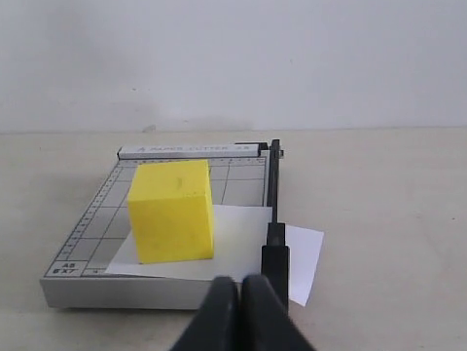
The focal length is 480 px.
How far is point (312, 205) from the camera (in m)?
0.514
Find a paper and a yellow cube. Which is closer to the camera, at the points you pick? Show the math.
Paper: pixel (239, 225), depth ≈ 42.3 cm
Yellow cube: pixel (170, 204), depth ≈ 35.9 cm
Depths: 35.9 < 42.3
Answer: yellow cube
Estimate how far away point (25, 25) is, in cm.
64.6
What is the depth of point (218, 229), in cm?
42.1
